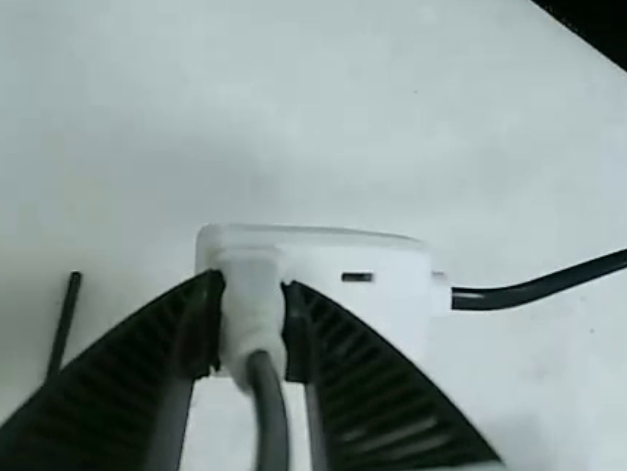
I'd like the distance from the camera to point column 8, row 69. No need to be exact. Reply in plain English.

Roughly 0.22 m.

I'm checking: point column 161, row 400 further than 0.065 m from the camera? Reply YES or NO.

YES.

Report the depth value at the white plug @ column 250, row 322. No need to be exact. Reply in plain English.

Somewhere near 0.12 m.

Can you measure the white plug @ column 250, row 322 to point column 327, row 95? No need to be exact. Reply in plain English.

Looks like 0.15 m.

